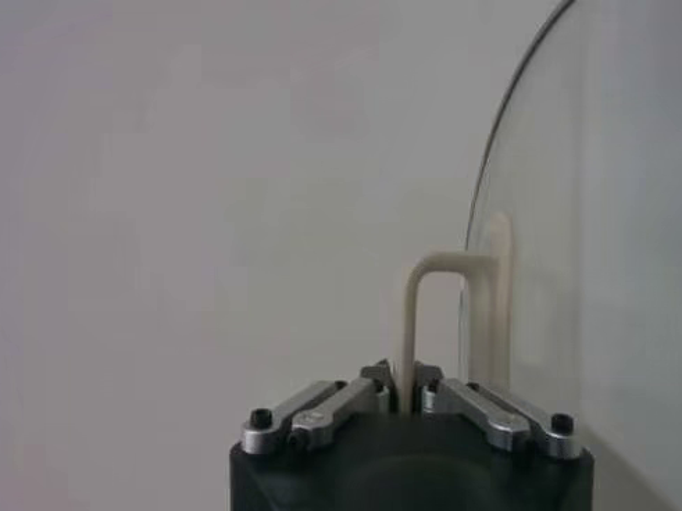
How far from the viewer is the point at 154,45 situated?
0.564 meters

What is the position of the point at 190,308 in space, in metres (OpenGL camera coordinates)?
(-0.184, -0.066, -0.581)

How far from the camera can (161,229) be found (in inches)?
22.77

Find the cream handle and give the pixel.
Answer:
[409,327]

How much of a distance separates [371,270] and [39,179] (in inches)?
16.05

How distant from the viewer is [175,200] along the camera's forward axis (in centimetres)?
57.4

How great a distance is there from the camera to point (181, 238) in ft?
1.891

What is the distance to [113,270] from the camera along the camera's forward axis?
1.933ft

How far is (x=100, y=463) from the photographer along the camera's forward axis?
23.77 inches

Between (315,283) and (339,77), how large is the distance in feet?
0.805

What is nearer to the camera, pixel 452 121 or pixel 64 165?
pixel 452 121

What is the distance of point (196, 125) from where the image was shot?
565mm

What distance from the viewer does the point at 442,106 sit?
20.78 inches

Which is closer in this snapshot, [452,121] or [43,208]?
[452,121]

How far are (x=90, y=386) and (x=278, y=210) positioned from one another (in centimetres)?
32.9

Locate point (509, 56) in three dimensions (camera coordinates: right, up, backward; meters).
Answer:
(0.194, 0.230, -0.515)

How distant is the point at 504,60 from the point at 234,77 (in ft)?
1.041
